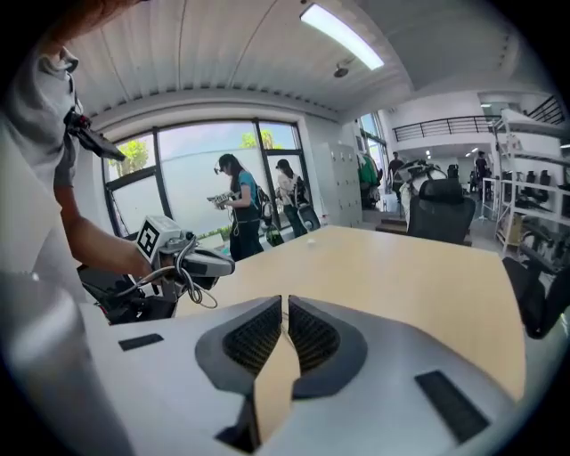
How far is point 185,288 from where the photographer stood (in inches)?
8.62

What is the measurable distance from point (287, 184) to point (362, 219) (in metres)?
2.28

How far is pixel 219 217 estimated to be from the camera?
2.04 m

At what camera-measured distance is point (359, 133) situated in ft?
10.26

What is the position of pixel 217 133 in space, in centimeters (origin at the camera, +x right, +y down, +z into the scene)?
(-108.3, -159.8, 180.1)

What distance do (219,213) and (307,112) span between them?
255.4 centimetres

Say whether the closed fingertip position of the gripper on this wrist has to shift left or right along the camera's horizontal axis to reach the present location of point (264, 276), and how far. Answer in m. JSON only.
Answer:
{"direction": "left", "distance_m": 0.065}

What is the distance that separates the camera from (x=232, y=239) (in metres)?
1.40

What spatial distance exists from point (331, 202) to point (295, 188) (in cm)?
97.2

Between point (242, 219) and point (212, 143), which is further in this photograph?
point (212, 143)

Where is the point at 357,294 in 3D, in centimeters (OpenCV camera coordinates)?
(20.5, 17.8, 32.6)

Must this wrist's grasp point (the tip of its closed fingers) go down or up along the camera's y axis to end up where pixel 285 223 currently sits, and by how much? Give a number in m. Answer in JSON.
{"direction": "up", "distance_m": 0.195}

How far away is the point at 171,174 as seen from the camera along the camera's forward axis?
1.56m

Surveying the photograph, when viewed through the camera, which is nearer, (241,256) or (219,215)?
(241,256)

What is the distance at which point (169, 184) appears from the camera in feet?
5.16

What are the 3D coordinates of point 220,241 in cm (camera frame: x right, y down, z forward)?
(-64.4, 11.7, 129.4)

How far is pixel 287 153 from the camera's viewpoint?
242.8cm

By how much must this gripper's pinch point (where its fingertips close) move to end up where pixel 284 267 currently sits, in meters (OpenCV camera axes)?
(0.010, 0.099, 0.429)

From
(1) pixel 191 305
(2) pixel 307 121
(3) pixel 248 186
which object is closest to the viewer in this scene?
(1) pixel 191 305

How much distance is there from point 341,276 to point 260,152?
7.960ft

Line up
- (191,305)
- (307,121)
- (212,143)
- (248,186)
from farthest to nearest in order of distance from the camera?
1. (307,121)
2. (212,143)
3. (248,186)
4. (191,305)

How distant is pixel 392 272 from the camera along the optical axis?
36.0cm

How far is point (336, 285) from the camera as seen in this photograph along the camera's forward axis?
0.38 metres

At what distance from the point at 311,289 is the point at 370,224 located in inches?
118.88

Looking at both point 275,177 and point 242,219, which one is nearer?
point 242,219

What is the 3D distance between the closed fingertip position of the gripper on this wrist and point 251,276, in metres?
0.45

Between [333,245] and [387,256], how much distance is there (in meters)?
0.25
